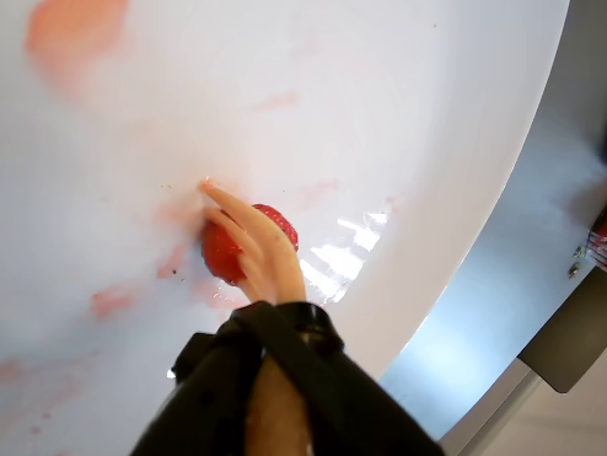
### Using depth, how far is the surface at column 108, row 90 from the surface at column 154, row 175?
1.1 in

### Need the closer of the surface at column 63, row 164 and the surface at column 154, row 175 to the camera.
The surface at column 63, row 164

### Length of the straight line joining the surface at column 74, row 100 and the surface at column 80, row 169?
0.7 in

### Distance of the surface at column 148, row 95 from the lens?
5.6 in

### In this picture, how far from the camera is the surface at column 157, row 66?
5.5 in

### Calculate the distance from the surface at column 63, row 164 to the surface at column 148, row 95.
1.0 in

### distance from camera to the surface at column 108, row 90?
5.2 in

